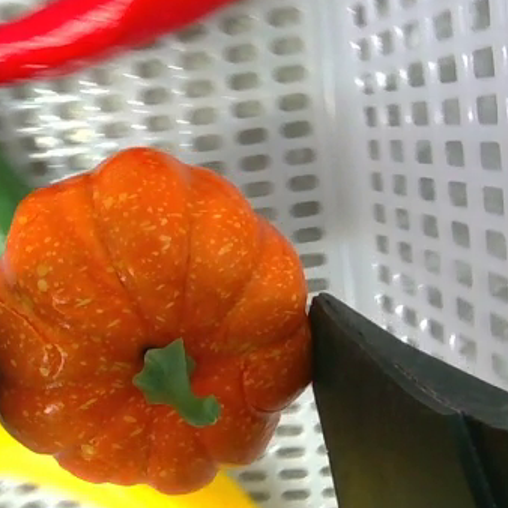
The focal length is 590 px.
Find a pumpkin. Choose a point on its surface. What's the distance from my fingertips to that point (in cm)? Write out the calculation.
Where the fingertips would meet: at (145, 306), depth ~ 14.9 cm
Pumpkin: at (143, 319), depth ~ 11.8 cm
Ahead = object depth - fingertip depth = 11.8 - 14.9 = -3.1 cm
Right of the fingertips ~ 0.1 cm
Down from the fingertips ~ -0.1 cm
Straight-line distance = sqrt(ahead**2 + right**2 + down**2) = sqrt((-3.1)**2 + 0.1**2 + (-0.1)**2) = 3.1 cm
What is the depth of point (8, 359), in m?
0.12
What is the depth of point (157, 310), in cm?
11.7
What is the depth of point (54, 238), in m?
0.12
